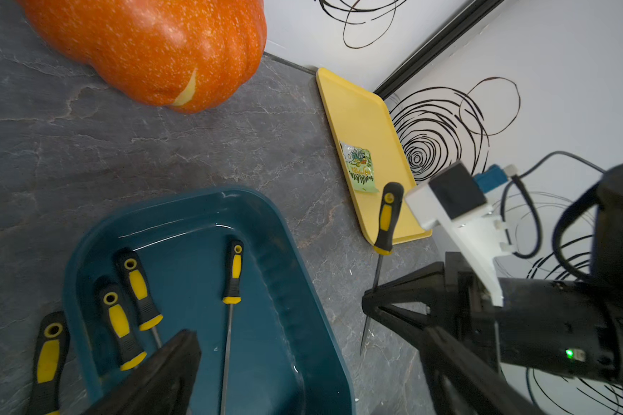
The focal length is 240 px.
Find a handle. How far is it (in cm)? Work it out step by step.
Position in the image: (393, 190)
Endpoints: (380, 254), (395, 182)
Apparent span = √((395 − 380)² + (254 − 182)²) = 74 px
Physical span ≈ 6.1 cm
Depth = focal length × physical span ÷ apparent span = 240 × 6.1 ÷ 74 = 19.8 cm
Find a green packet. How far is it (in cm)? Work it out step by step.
Position in the image: (358, 156)
Endpoints: (354, 146), (366, 191)
Apparent span = √((366 − 354)² + (191 − 146)²) = 47 px
Physical span ≈ 9.2 cm
Depth = focal length × physical span ÷ apparent span = 240 × 9.2 ÷ 47 = 47.0 cm
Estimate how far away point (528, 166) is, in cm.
51.8
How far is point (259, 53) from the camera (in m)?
0.271
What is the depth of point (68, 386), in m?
0.164
